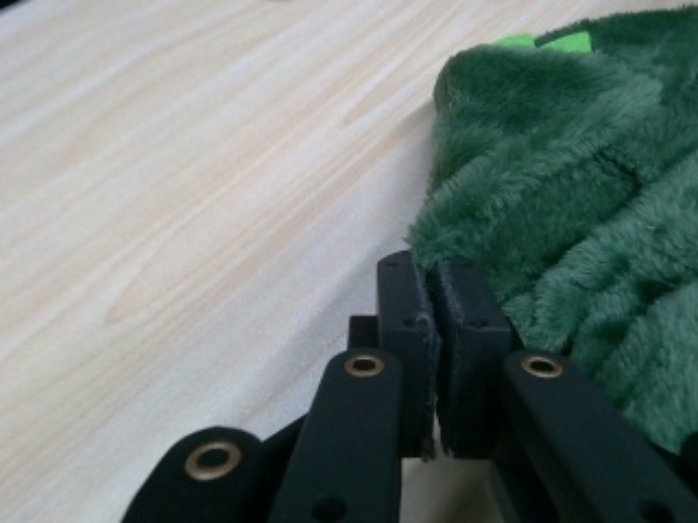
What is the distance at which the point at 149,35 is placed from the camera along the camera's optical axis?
0.213 metres

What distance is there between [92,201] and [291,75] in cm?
8.6

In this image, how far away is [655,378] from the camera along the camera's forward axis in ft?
0.260

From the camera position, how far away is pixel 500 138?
0.113m

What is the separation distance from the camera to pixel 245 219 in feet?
0.502

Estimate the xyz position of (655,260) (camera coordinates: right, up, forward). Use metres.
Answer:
(0.063, 0.000, 0.093)

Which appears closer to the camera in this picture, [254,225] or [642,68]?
[642,68]

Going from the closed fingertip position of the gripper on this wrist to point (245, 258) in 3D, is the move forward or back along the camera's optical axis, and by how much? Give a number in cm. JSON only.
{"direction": "forward", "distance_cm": 3.3}

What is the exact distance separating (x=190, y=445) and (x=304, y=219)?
0.096 meters

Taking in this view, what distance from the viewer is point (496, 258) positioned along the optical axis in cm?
10.5

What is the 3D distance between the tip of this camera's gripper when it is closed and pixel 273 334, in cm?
4.4

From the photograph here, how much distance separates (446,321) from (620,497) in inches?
1.59

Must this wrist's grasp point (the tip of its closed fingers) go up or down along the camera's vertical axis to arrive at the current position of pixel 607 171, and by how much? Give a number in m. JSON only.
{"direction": "up", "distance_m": 0.029}

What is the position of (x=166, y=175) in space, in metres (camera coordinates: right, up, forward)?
(-0.062, 0.030, 0.167)

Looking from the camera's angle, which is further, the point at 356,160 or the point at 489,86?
the point at 356,160

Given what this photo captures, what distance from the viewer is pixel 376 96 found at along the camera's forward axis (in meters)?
0.178

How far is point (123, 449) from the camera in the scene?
0.391 ft

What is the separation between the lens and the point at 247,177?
162 mm

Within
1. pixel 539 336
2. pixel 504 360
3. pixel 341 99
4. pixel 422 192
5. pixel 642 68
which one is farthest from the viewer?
pixel 341 99

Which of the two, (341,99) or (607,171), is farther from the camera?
(341,99)

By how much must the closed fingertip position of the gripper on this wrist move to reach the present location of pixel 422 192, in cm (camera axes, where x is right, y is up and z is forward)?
(0.6, 3.0, 3.9)

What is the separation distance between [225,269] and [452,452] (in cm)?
9.0

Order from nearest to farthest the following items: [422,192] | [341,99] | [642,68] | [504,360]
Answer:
[504,360] → [642,68] → [422,192] → [341,99]

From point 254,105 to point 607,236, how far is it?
135 millimetres

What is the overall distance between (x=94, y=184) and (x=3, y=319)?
0.052m

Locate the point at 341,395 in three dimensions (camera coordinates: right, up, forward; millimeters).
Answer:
(-1, -19, 66)

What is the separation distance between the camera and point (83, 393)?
0.128 m
